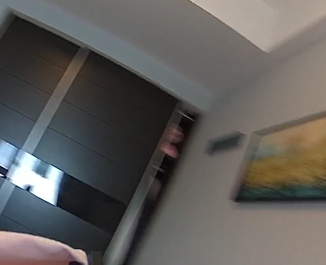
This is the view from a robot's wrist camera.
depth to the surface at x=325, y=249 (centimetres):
109.1
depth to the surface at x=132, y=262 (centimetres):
248.9
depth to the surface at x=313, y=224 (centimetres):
120.8
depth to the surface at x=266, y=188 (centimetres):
156.1
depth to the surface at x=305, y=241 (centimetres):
119.9
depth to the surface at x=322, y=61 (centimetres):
164.7
